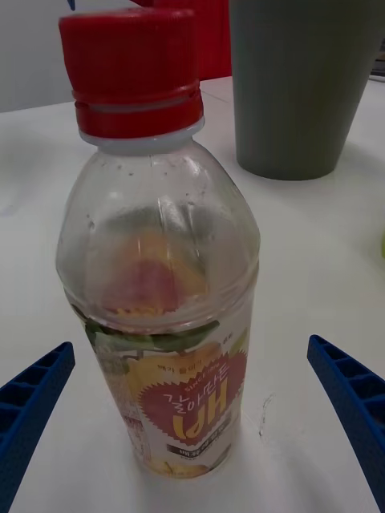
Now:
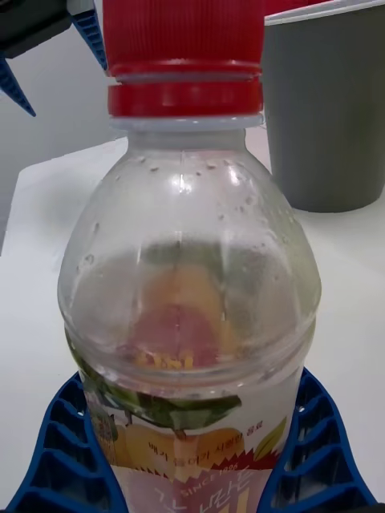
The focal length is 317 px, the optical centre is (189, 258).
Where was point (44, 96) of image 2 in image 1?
out of view
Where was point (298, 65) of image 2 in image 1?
[269, 22]
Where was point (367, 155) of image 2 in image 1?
[325, 124]
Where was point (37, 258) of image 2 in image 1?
out of view
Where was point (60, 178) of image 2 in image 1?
[15, 132]
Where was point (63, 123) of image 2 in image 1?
[21, 80]
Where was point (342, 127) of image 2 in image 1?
[305, 93]
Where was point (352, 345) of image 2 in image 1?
[299, 289]
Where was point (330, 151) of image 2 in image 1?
[291, 117]
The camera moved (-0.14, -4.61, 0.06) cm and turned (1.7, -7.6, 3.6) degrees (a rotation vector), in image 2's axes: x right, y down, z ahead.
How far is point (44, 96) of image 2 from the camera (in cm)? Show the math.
In image 1: out of view, so can't triangulate
Depth by eye ≈ 113.9 cm
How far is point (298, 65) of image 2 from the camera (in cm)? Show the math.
In image 1: (269, 22)
Lens distortion: too large to triangulate
Depth by eye ≈ 32.7 cm
